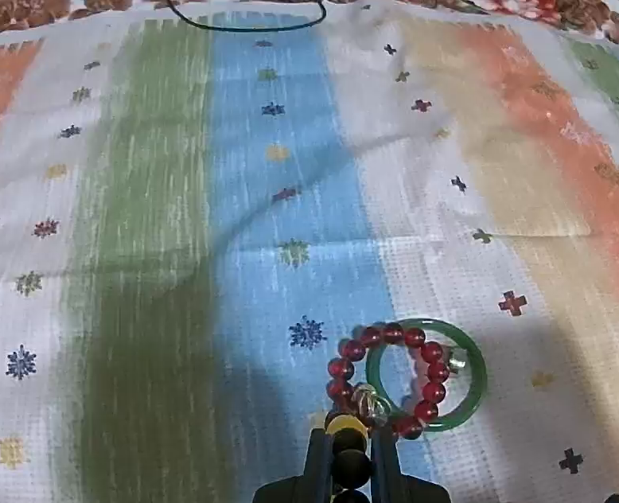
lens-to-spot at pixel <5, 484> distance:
22 cm
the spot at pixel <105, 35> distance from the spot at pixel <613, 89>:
67 cm
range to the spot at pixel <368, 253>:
34 cm
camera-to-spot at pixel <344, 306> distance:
31 cm
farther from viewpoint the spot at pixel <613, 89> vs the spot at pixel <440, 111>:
the spot at pixel <613, 89>
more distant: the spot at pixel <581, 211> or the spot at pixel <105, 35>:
the spot at pixel <105, 35>
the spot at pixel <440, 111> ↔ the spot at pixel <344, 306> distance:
25 cm
